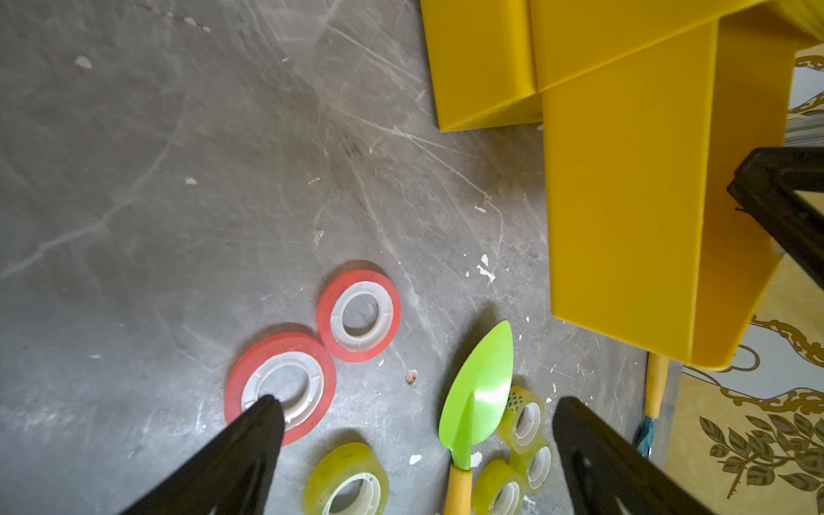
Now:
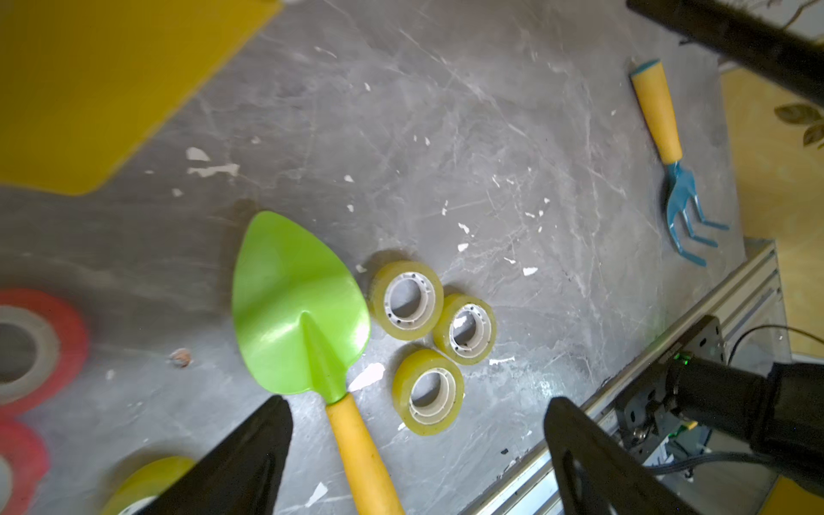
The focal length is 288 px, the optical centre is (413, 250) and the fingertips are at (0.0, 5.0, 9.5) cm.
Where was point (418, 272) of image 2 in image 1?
[536, 403]
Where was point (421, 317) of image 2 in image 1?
[526, 437]
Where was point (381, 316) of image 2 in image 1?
[507, 424]
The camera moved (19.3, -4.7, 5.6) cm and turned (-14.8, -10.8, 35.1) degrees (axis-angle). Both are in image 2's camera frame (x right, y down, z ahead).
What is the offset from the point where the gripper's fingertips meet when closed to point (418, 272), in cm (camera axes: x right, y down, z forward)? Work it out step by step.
Same point in image 1: (536, 403)
Lens distortion: small
Without the rotation = (536, 403) rotated by (14.8, 10.8, -35.1) degrees = (643, 217)
Disparity in x = 643 - 418 = 225 px
Pixels from centre = 643 - 413 = 230 px
Depth = (focal length × move right - pixels from centre × move ahead) / disparity = (288 × 19.3 - 230 × 5.6) / 225 = (5558.4 - 1288) / 225 = 4270.4 / 225 = 19.0 cm
Right of the camera = (x - centre x) × depth / focal length = (418 - 413) × 19.0 / 288 = 0.3 cm
Down from the camera = (y - centre y) × depth / focal length = (272 - 250) × 19.0 / 288 = 1.5 cm
From the fingertips = (right, down, depth) - fingertips = (0.3, 1.5, 19.0) - (0.0, 5.0, 9.5) = (0.3, -3.5, 9.5) cm
If I closed now, would that point be between the fingertips? no
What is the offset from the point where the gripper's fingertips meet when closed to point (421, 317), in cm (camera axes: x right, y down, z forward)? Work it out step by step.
Same point in image 1: (526, 437)
Lens distortion: small
Without the rotation = (526, 437) rotated by (14.8, 10.8, -35.1) degrees = (649, 252)
Disparity in x = 649 - 421 = 228 px
Pixels from centre = 649 - 413 = 236 px
Depth = (focal length × move right - pixels from centre × move ahead) / disparity = (288 × 19.3 - 236 × 5.6) / 228 = (5558.4 - 1321.6) / 228 = 4236.8 / 228 = 18.6 cm
Right of the camera ≈ 0.5 cm
Down from the camera ≈ 4.1 cm
From the fingertips = (right, down, depth) - fingertips = (0.5, 4.1, 18.6) - (0.0, 5.0, 9.5) = (0.5, -0.9, 9.1) cm
If I closed now, would that point be between the fingertips? no
